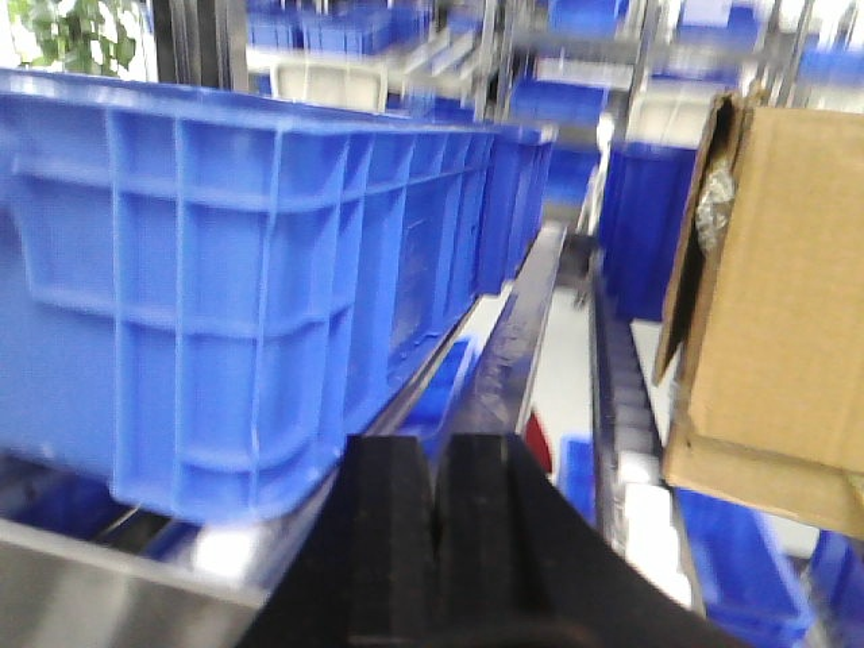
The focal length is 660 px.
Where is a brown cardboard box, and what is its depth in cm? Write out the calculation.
Pixel: (783, 284)
Endpoints: (758, 107), (758, 509)
Size in the image = 509 − 107 = 402 px
True size ≈ 20.5 cm
Depth = focal length × true size ÷ size in the image = 660 × 20.5 ÷ 402 = 33.7 cm
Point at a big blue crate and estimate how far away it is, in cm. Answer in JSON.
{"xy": [228, 284], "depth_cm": 24.8}
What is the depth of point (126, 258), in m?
0.248
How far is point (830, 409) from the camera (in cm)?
31.8
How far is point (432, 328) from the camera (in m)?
0.530
